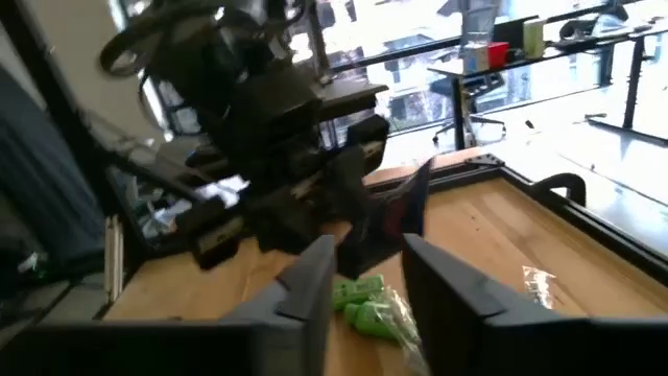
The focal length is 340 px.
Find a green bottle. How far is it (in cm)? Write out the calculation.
Pixel: (362, 314)
Opposite edges: (370, 302), (370, 334)
Size in the image = 334 - 302 = 32 px
Physical size: about 3.5 cm
Distance = focal length * physical size / size in the image = 340 * 3.5 / 32 = 37.2 cm
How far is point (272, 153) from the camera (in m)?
0.246
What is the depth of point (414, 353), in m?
0.340
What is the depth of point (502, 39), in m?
2.230
